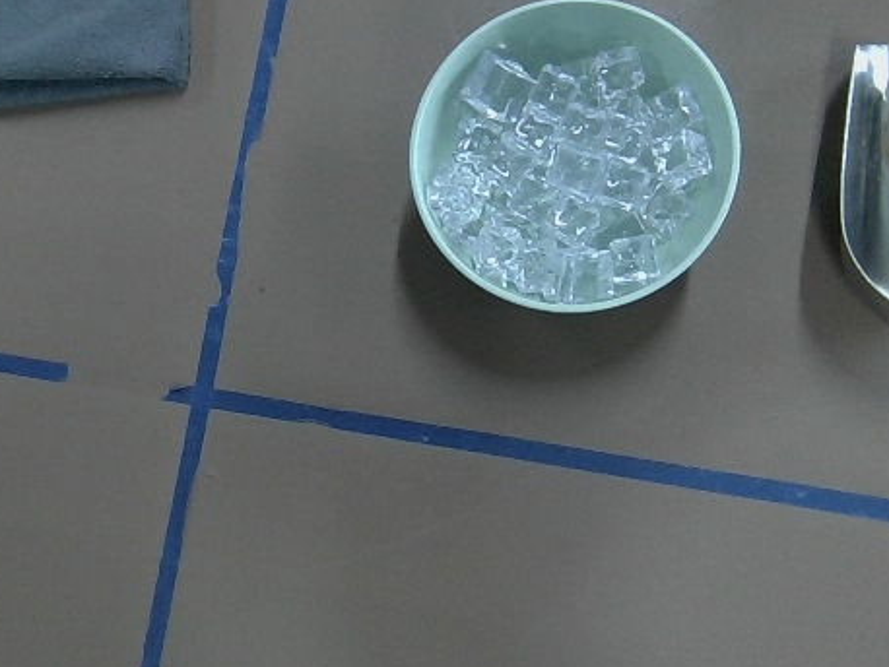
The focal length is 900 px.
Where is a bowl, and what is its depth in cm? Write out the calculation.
Position in the image: (554, 31)
Edge pixels: (410, 156), (740, 156)
Size in the image = 740 - 410 = 330 px
True size ≈ 13.6 cm
Distance from the camera = focal length * true size / size in the image = 900 * 13.6 / 330 = 37.1 cm
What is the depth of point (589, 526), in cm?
41.2
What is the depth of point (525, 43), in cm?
39.6
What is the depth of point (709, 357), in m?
0.41
